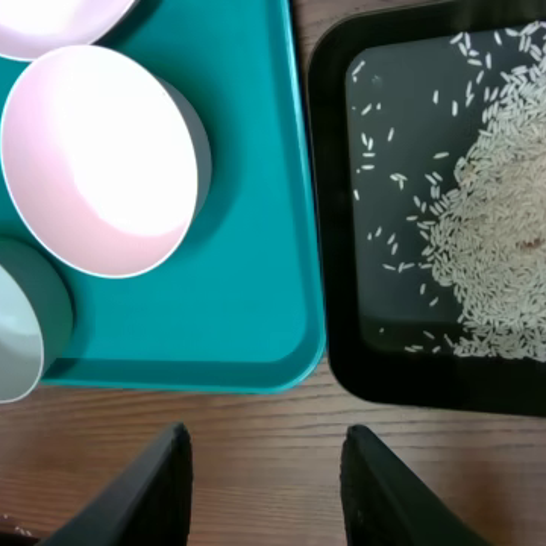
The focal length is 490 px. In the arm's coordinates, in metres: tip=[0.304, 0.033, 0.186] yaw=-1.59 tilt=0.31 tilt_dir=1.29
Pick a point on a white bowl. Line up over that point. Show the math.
White bowl: pixel (105, 152)
Spot straight below the gripper: (370, 218)
Offset right in the image ≈ -0.159 m
Offset up in the image ≈ 0.031 m
Image right, in the arm's axes = (cos(yaw), sin(yaw)) = (cos(-1.59), sin(-1.59)) = (-0.019, -1.000)
Image up, in the arm's axes = (-sin(yaw), cos(yaw)) = (1.000, -0.019)
Move = offset right · image right + offset up · image up = -0.159 · (-0.019, -1.000) + 0.031 · (1.000, -0.019) = (0.034, 0.158) m
Goal = tip + move = (0.304, 0.033) + (0.034, 0.158) = (0.338, 0.191) m
Distance to move = √(0.034² + 0.158²) = 0.162 m
Already lined up (within 0.02 m)? 0.162 ≥ 0.02, so no
